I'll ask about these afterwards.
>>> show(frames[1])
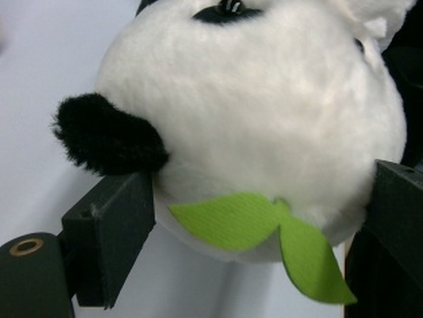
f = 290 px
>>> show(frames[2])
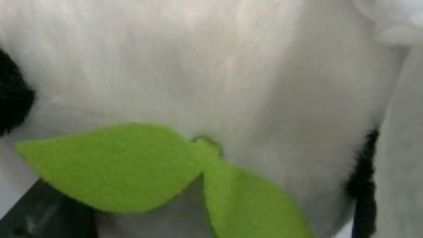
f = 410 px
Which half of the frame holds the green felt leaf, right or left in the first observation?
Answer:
right
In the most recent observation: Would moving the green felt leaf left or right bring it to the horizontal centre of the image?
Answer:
right
